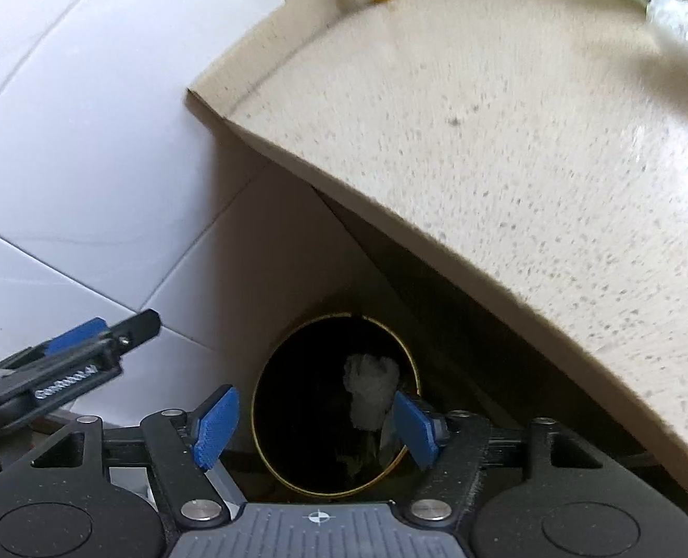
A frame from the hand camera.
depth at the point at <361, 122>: 0.222 meters
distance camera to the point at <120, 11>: 0.213 meters
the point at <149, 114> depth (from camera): 0.277 meters
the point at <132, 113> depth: 0.267 meters
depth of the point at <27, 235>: 0.255 meters
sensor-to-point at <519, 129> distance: 0.166 meters
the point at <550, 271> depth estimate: 0.132 meters
